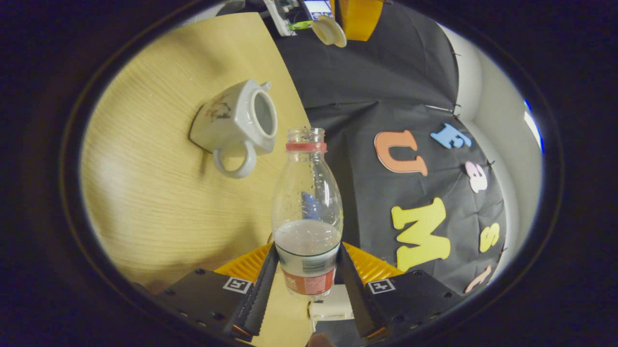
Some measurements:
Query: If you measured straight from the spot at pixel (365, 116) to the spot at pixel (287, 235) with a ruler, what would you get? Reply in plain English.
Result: The Euclidean distance from the spot at pixel (365, 116) to the spot at pixel (287, 235) measures 105.6 centimeters.
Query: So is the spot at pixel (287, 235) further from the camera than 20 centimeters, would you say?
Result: no
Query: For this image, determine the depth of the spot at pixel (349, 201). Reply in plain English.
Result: The camera depth at the spot at pixel (349, 201) is 65.1 centimeters.
